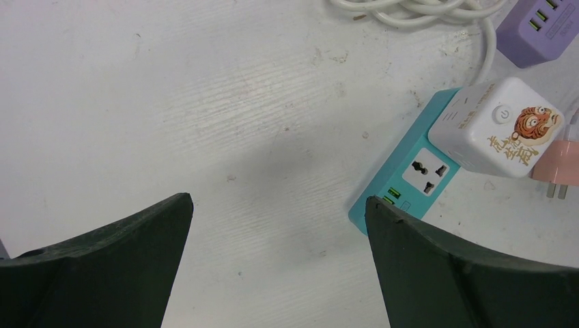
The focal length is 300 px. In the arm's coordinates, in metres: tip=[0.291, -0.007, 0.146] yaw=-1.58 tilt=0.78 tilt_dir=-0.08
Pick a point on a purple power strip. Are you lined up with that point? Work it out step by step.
Purple power strip: pixel (537, 30)
Where the gripper would land if lowered vertically: (274, 168)
Gap right in the picture ≈ 0.231 m
Gap up in the picture ≈ 0.126 m
Picture right, in the arm's axes = (cos(yaw), sin(yaw)) = (cos(-1.58), sin(-1.58)) = (-0.009, -1.000)
Picture up, in the arm's axes = (-sin(yaw), cos(yaw)) = (1.000, -0.009)
Move = gap right · picture right + gap up · picture up = 0.231 · (-0.009, -1.000) + 0.126 · (1.000, -0.009) = (0.124, -0.232) m
Goal = tip + move = (0.291, -0.007) + (0.124, -0.232) = (0.415, -0.239) m
Distance to move = √(0.124² + (-0.232)²) = 0.263 m
Lined up (within 0.02 m)? 0.263 ≥ 0.02, so no
